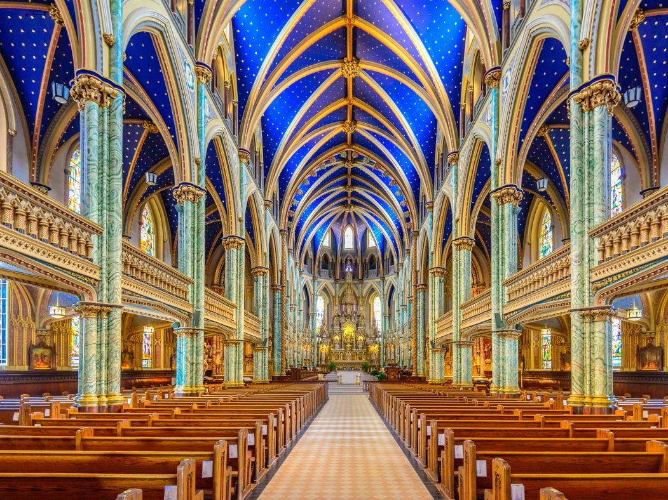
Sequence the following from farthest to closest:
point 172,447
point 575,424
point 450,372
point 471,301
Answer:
point 450,372
point 471,301
point 575,424
point 172,447

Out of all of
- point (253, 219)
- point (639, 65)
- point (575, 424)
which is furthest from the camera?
point (253, 219)

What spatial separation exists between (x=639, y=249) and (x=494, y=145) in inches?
375

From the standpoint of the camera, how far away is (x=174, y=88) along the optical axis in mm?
16689

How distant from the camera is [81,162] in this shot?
37.5 ft

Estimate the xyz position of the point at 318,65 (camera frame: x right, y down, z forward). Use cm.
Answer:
(-78, -912, 2769)

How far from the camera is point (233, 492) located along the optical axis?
7.36 metres

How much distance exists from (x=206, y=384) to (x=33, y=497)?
20.4 metres

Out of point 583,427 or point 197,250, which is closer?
point 583,427

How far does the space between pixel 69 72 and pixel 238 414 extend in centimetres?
1237

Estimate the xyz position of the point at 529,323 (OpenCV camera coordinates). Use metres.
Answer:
(7.50, 2.82, 21.24)

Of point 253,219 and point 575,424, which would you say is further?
point 253,219

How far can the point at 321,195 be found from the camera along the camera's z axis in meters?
47.4

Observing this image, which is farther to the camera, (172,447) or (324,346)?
(324,346)

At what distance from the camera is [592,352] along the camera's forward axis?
1090 cm

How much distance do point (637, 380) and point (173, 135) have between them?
18.8 m

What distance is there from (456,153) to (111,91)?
16.4 metres

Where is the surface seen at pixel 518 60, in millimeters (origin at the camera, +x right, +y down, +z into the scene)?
(5364, -5499, 16049)

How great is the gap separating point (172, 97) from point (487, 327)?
13201 millimetres

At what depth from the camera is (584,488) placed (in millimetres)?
4036

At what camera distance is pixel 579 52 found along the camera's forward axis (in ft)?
38.3

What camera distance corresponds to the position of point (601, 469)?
508cm

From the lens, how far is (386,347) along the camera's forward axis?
190 feet
